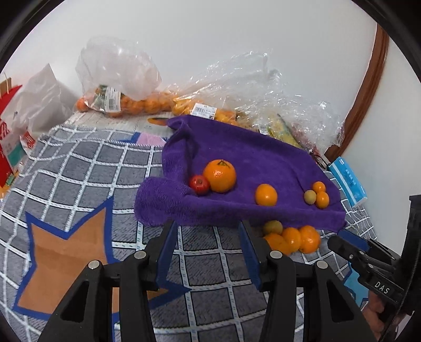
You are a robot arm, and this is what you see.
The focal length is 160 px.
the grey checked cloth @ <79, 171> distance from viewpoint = 16.6 cm
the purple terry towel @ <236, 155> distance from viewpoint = 30.0 cm
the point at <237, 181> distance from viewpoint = 24.7 cm
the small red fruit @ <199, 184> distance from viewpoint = 18.6 cm
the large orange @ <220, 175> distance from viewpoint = 19.7 cm
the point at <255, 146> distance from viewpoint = 34.0 cm
